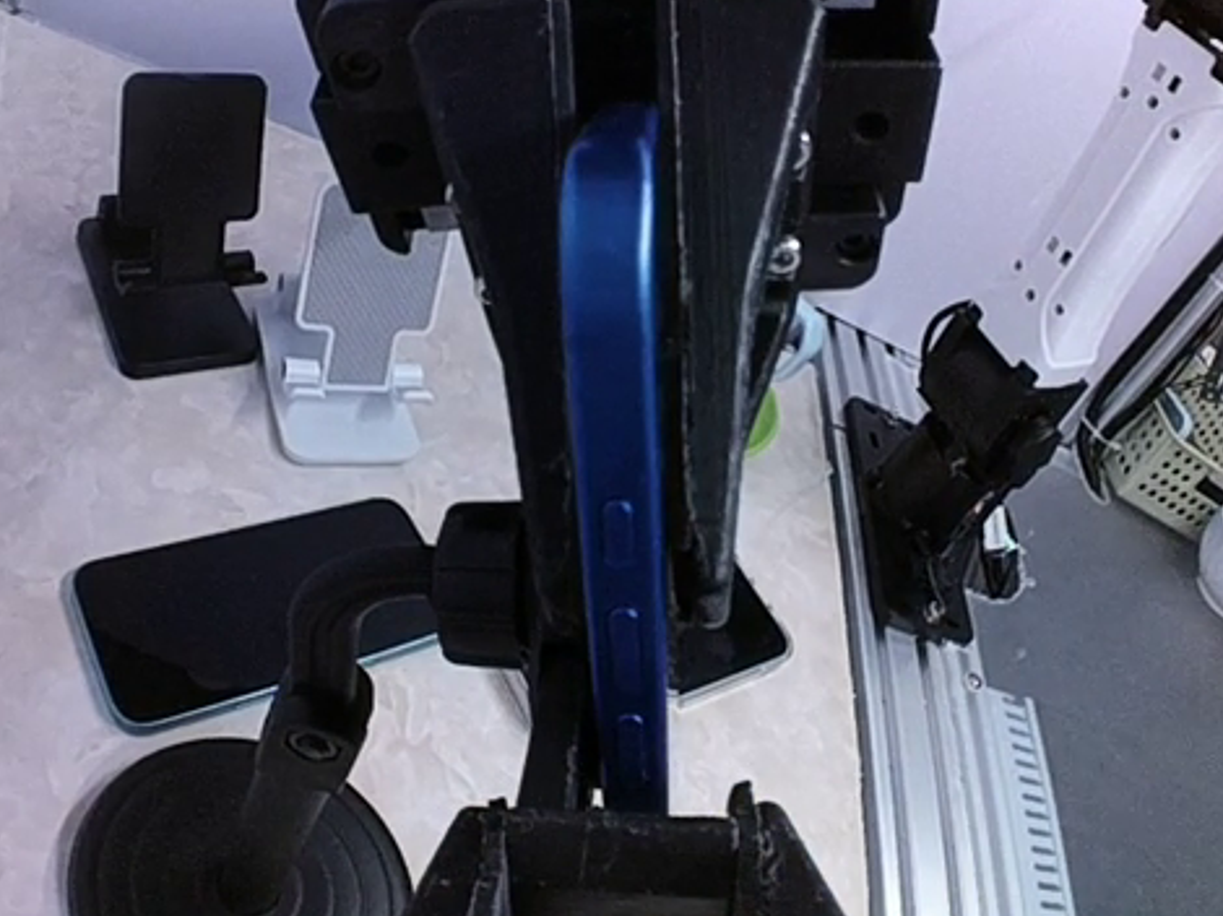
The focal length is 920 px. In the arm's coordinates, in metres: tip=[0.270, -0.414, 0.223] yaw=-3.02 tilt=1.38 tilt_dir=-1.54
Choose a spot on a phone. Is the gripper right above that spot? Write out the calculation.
Phone: at (178, 623)
Where the gripper would land: below the image
Offset right in the image ≈ -0.081 m
Offset up in the image ≈ 0.145 m
Image right, in the arm's axes = (cos(yaw), sin(yaw)) = (cos(-3.02), sin(-3.02)) = (-0.993, -0.121)
Image up, in the arm's axes = (-sin(yaw), cos(yaw)) = (0.121, -0.993)
Move = offset right * image right + offset up * image up = -0.081 * (-0.993, -0.121) + 0.145 * (0.121, -0.993) = (0.098, -0.134) m
Target = tip + move = (0.270, -0.414) + (0.098, -0.134) = (0.368, -0.548) m
Distance to move = sqrt(0.098^2 + (-0.134)^2) = 0.166 m
Lined up (within 0.02 m)? 0.166 >= 0.02, so no
